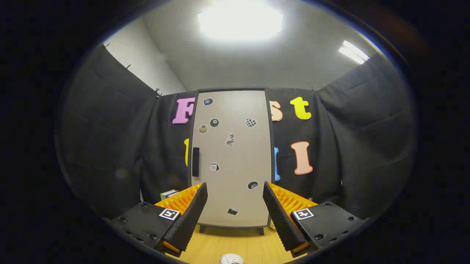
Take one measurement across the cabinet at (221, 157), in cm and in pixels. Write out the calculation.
Actual size ≈ 34.4 cm
Endpoints: (191, 157), (271, 159)
Size in the image = sqrt((271 - 191)^2 + (159 - 157)^2) = 80 px
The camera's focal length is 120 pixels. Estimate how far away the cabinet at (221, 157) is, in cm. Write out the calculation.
Distance = focal length * actual size / size in the image = 120 * 34.4 / 80 = 51.6 cm
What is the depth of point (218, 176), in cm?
47.9
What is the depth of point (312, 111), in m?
0.972
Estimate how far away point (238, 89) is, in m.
0.587
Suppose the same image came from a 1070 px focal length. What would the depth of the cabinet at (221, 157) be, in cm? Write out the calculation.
Distance = focal length * actual size / size in the image = 1070 * 34.4 / 80 = 460.1 cm
